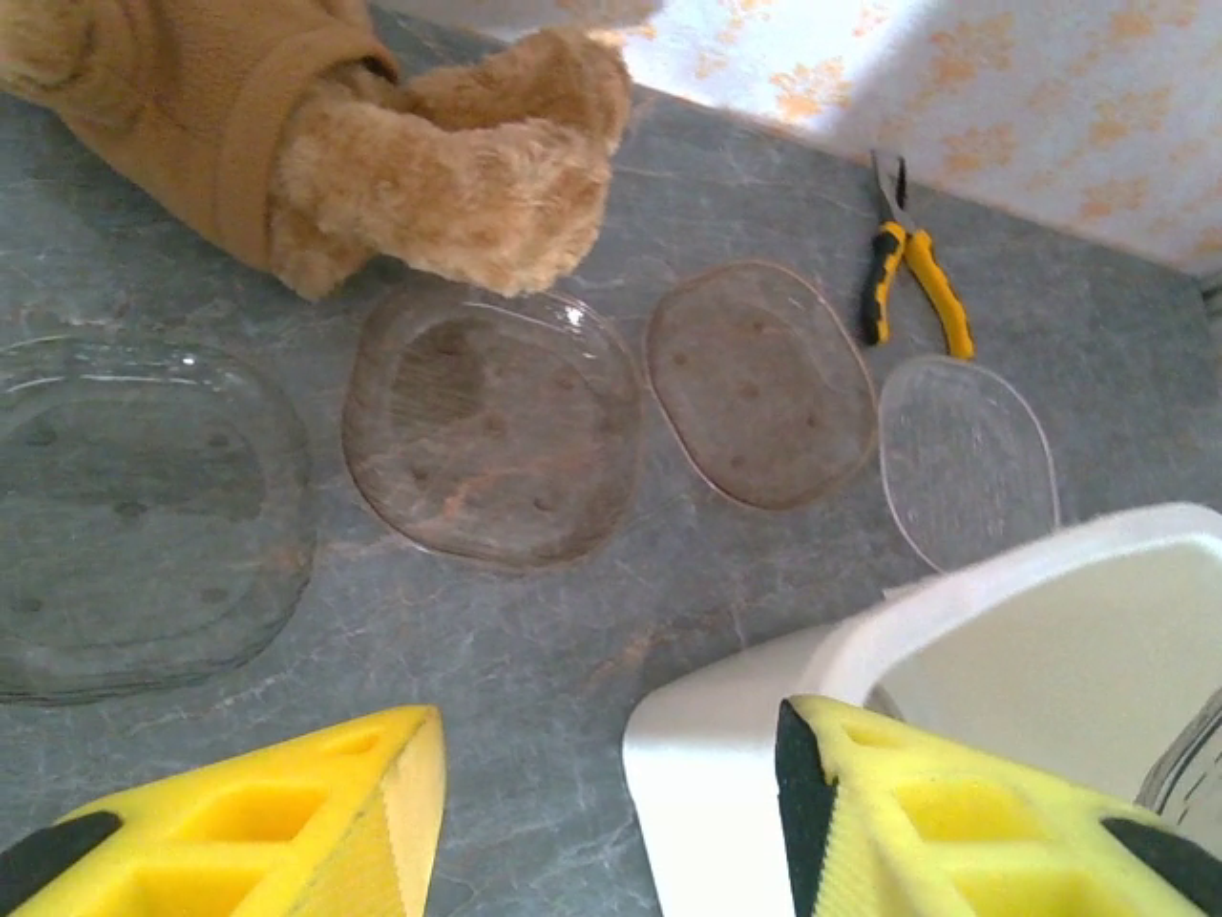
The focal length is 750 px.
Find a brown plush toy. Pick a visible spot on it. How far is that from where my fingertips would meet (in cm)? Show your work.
Where the fingertips would meet: pixel (611, 738), depth ≈ 9.4 cm
Brown plush toy: pixel (382, 132), depth ≈ 27.2 cm
Ahead = object depth - fingertip depth = 27.2 - 9.4 = 17.8 cm
Right of the fingertips ≈ -8.1 cm
Down from the fingertips ≈ -15.4 cm
Straight-line distance = sqrt(ahead^2 + right^2 + down^2) = sqrt(17.8^2 + (-8.1)^2 + (-15.4)^2) = 24.9 cm
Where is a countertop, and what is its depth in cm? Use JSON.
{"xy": [516, 650], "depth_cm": 34.5}
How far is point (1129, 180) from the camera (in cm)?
56.2
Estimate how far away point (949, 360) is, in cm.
49.5
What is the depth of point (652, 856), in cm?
33.1
